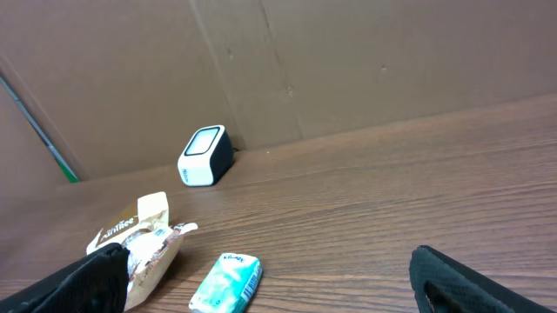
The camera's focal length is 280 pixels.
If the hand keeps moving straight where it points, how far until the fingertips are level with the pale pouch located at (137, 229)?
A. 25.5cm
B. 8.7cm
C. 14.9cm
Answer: A.
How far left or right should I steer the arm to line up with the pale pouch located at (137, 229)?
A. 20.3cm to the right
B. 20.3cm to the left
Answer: B.
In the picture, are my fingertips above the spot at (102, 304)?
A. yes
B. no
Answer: A.
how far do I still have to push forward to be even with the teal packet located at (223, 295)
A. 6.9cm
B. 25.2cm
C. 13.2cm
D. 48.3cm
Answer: C.
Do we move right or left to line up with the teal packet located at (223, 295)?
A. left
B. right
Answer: A.
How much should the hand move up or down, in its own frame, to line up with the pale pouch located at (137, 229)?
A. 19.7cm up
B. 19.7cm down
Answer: B.
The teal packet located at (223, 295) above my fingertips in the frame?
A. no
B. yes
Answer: A.
